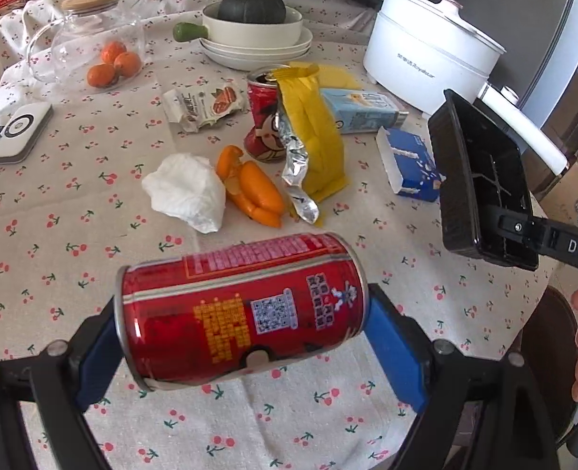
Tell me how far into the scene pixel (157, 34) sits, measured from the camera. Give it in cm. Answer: around 35.9 cm
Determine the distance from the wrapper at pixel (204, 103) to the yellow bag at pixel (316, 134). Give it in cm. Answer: around 15.5 cm
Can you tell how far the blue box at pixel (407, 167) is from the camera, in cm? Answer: around 27.8 cm
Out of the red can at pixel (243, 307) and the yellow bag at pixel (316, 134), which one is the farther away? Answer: the yellow bag
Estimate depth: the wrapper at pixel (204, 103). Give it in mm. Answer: around 293 mm
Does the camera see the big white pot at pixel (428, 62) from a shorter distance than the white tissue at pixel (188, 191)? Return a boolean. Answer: false
